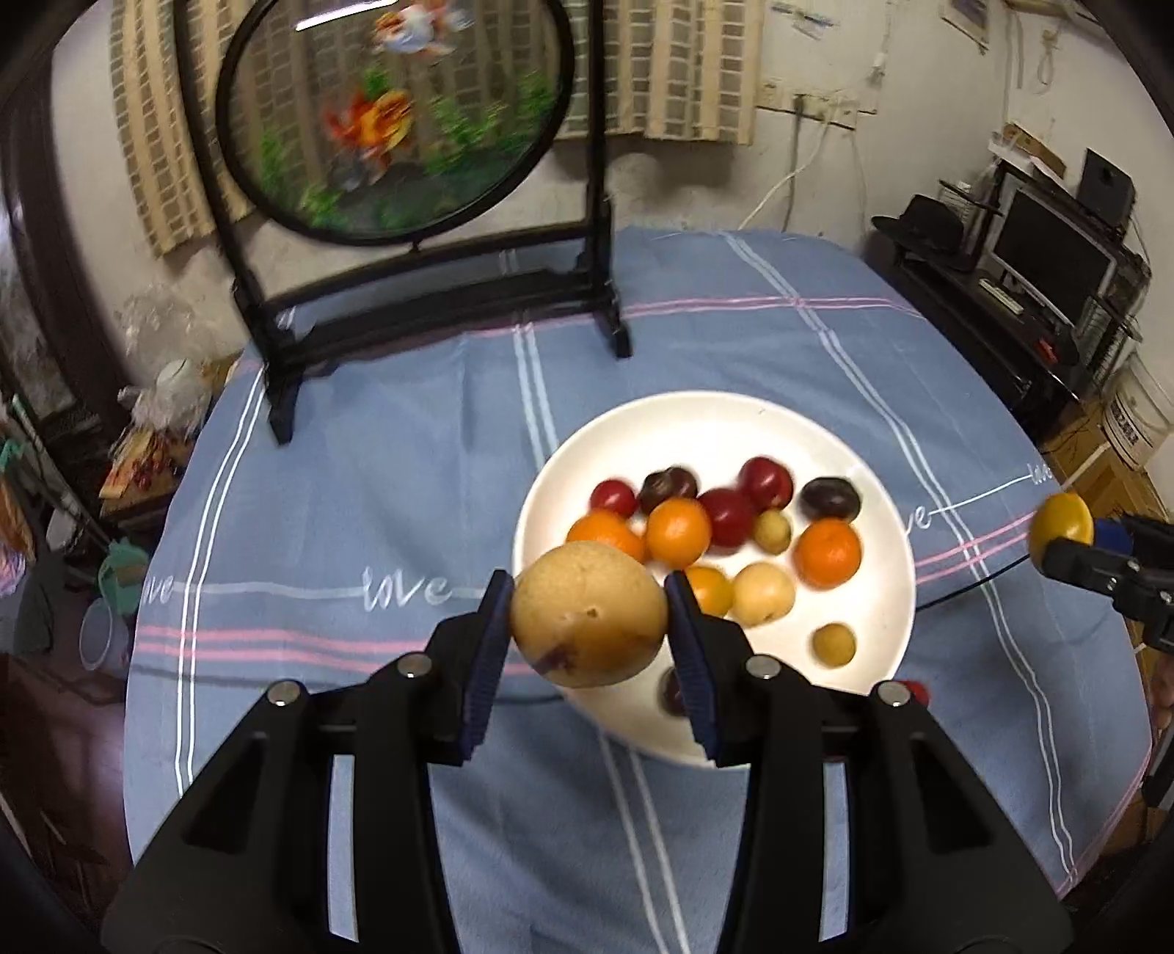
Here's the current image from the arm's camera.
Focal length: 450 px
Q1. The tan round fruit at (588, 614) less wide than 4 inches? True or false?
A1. true

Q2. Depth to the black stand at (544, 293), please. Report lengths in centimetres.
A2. 42.2 centimetres

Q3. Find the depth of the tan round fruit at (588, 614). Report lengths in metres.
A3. 0.101 metres

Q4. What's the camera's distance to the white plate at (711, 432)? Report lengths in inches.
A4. 12.9 inches

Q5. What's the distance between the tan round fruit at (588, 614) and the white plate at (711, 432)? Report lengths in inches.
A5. 9.9 inches

